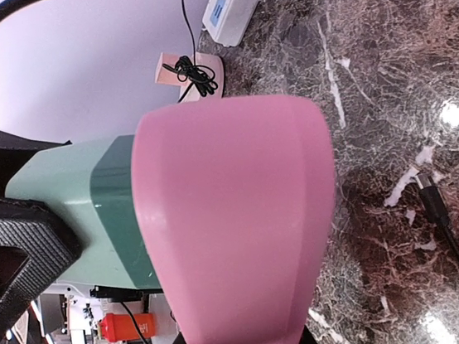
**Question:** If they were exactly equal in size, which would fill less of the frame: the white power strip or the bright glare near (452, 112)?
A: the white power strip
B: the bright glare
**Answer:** A

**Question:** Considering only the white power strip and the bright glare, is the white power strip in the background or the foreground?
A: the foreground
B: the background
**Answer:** B

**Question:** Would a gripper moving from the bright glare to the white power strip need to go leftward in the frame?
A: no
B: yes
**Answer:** B

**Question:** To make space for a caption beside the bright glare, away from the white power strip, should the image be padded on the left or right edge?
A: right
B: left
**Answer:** A

